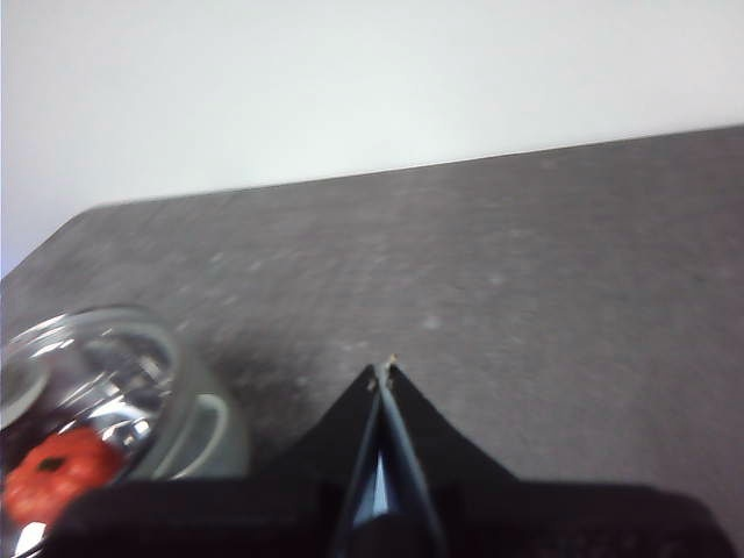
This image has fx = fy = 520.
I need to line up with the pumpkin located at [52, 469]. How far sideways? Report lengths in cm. From here, 23.2 cm to the left.
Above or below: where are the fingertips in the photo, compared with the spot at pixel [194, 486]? The fingertips appear above the spot at pixel [194, 486] in the photo.
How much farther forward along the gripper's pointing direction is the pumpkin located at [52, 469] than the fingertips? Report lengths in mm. About 183 mm, forward only.
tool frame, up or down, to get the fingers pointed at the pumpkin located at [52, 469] It's down in the gripper's frame.
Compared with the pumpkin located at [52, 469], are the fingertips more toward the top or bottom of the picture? The fingertips are nearer the top of the picture than the pumpkin located at [52, 469].
